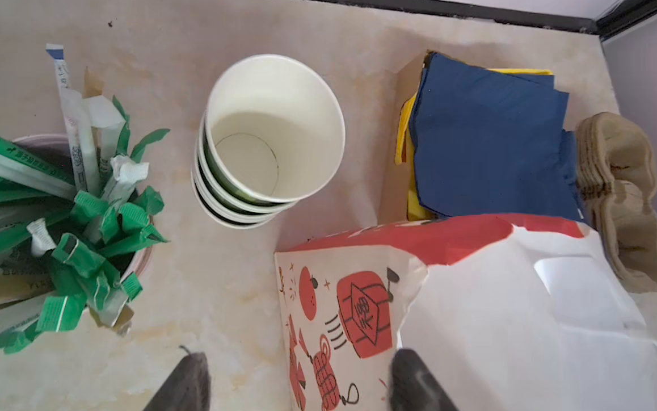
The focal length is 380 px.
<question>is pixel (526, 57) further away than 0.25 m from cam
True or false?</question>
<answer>True.</answer>
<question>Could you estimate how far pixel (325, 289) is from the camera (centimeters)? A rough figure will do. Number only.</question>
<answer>28</answer>
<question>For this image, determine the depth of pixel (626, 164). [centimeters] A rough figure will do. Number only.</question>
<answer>57</answer>
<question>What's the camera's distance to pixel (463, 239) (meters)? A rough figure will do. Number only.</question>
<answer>0.19</answer>
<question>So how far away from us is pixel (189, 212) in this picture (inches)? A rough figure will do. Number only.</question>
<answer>15</answer>
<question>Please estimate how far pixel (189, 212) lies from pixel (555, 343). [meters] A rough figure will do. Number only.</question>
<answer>0.32</answer>
